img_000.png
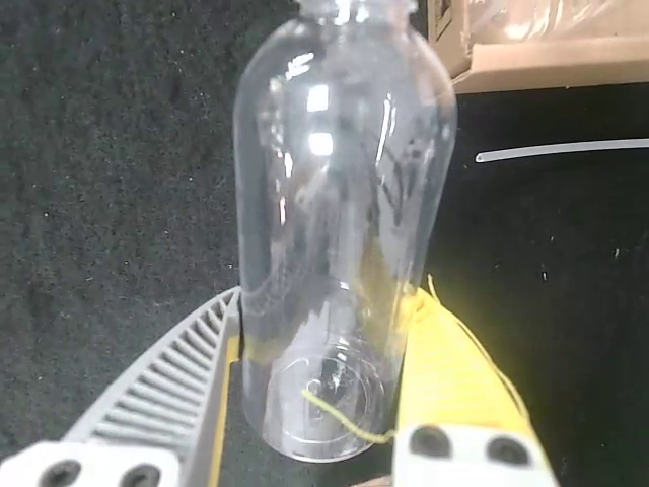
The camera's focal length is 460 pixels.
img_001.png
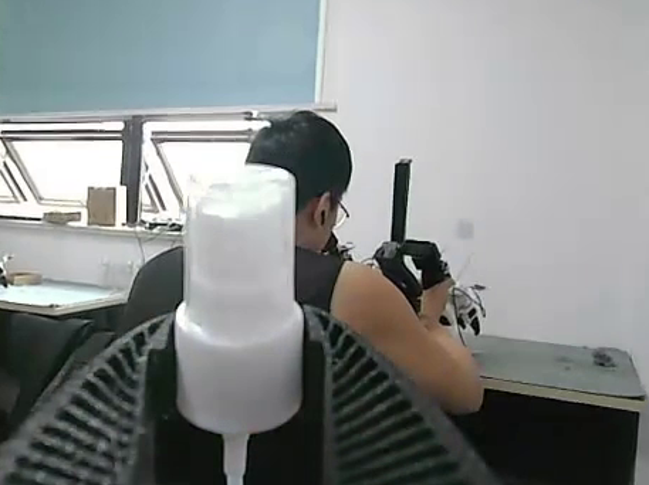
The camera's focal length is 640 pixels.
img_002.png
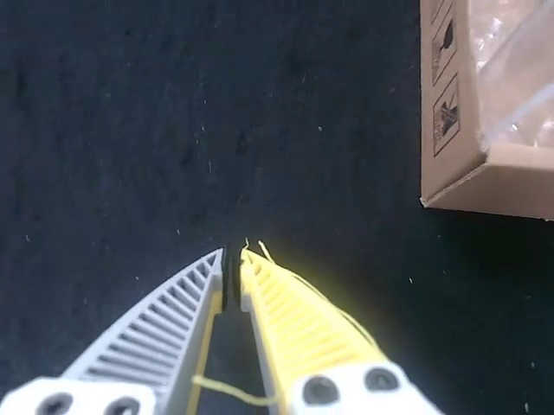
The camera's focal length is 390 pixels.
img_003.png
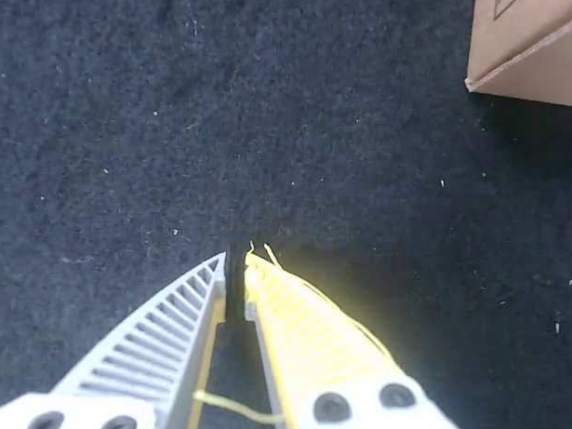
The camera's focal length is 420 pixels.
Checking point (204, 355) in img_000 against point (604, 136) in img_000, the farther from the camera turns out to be point (604, 136) in img_000.
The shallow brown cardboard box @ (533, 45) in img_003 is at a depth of 11.4 centimetres.
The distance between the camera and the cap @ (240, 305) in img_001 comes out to 11.2 centimetres.
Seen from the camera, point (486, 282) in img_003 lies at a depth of 14.6 centimetres.
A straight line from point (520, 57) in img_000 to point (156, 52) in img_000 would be 14.0 centimetres long.
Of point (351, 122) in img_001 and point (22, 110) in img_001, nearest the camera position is point (351, 122) in img_001.
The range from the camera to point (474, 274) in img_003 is 14.6 centimetres.
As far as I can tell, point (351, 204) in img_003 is 14.7 centimetres from the camera.
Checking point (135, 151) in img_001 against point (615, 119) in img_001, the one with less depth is point (615, 119) in img_001.
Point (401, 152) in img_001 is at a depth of 208.1 centimetres.
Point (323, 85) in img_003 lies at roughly 15.0 centimetres from the camera.
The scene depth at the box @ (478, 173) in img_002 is 12.5 centimetres.
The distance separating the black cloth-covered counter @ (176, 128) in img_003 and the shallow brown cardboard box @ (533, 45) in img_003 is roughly 11.2 centimetres.
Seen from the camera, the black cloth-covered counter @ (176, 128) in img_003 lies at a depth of 14.9 centimetres.
